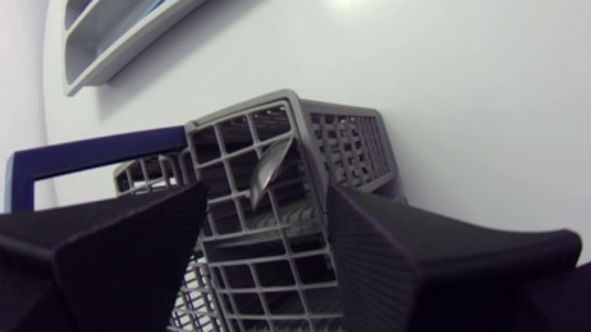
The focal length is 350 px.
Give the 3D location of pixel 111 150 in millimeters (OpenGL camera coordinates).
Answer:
(-76, 4, -129)

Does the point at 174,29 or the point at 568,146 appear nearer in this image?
the point at 568,146

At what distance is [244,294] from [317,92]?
159 mm

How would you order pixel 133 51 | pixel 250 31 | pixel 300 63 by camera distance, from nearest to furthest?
pixel 300 63, pixel 250 31, pixel 133 51

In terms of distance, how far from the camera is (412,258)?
0.048 metres

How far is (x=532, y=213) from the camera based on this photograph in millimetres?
189

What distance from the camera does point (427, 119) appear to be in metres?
0.218

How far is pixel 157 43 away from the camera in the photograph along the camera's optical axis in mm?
350

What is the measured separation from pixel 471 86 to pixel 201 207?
0.598 feet

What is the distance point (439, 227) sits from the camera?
6.3 centimetres

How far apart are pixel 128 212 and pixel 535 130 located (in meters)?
0.222

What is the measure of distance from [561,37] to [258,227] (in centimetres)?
21.4

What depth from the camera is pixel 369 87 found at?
0.236m

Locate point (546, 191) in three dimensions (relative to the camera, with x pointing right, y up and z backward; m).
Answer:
(0.162, -0.025, -0.182)

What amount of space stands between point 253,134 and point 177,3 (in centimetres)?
20.1

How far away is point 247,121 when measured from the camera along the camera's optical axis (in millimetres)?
146

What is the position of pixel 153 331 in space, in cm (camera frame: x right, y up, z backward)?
(-3.6, -4.5, -7.8)

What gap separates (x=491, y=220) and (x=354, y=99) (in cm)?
13.0

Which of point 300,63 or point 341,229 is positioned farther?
point 300,63

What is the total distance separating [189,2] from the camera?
27.1 cm

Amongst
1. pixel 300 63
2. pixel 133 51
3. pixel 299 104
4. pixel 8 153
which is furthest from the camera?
pixel 8 153

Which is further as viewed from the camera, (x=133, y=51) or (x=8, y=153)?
(x=8, y=153)

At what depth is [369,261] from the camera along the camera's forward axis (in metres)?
0.069
